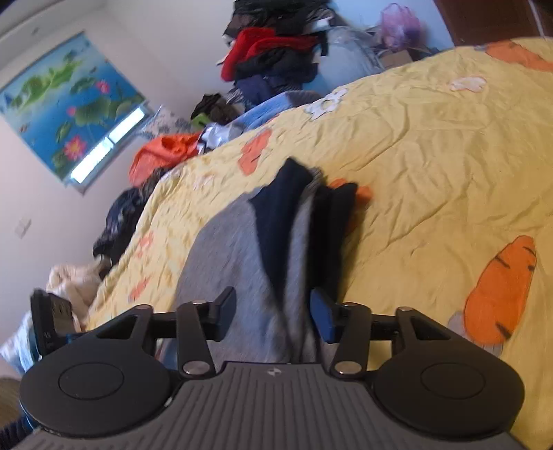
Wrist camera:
| the surface at [323, 86] vs the surface at [385, 165] closest | The surface at [385, 165] |
| camera distance the surface at [67, 230] minus the surface at [421, 369] | 5 feet |
| the surface at [381, 54] depth estimate | 4 feet |
| farther target (the surface at [94, 114], the surface at [209, 67]) | The surface at [209, 67] |
